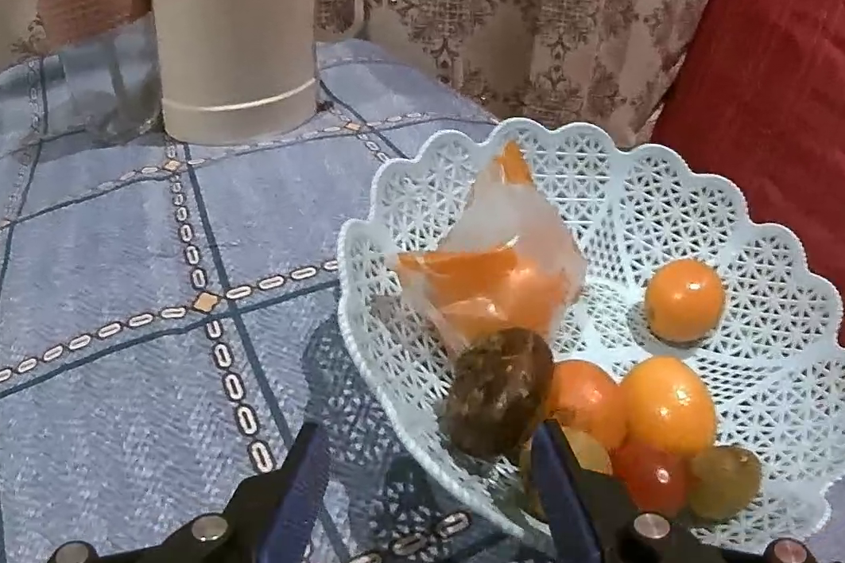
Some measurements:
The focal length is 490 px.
The brown fruit at (497, 393): how wide? No need to be exact.
28 millimetres.

Now find how far the lattice basket at (785, 276) is from the bag at (499, 260). No need to be exact.
155 millimetres.

Figure out the length of the brown fruit at (497, 393). No need to be exact.
41 millimetres.

For the bag at (499, 260) and the brown fruit at (497, 393), whose distance to the camera is larger?
The bag.

